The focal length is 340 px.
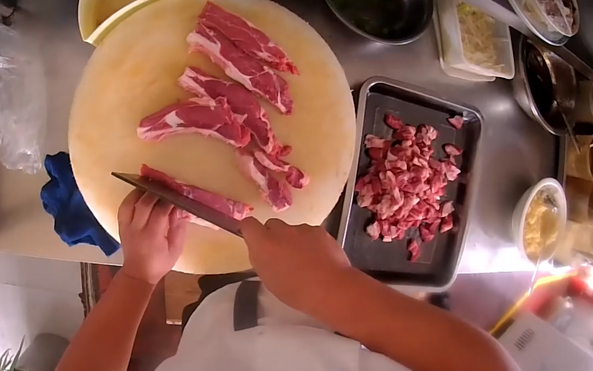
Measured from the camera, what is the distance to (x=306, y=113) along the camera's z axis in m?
0.525

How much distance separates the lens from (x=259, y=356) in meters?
0.296

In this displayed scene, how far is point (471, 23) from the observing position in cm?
62.0

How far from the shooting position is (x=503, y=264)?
0.739 metres

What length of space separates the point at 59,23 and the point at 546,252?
1264 millimetres

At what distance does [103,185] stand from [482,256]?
2.783 feet

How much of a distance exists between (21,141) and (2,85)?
0.149m

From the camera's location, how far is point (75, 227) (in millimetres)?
494

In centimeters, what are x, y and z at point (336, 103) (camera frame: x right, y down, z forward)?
(6.7, -13.4, 53.5)

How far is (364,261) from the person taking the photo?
66.8cm

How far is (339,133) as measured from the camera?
542mm

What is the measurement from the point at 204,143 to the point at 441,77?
1.651 ft

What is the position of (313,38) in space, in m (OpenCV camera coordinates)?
(0.032, -0.240, 0.511)

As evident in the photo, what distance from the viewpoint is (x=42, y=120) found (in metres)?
0.471

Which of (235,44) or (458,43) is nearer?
(235,44)

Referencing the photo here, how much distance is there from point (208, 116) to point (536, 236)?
0.799 m

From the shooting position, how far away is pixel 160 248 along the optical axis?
1.440ft

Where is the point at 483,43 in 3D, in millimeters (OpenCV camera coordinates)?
(435, -328, 631)

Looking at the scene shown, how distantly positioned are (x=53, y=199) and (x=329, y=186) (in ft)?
1.604
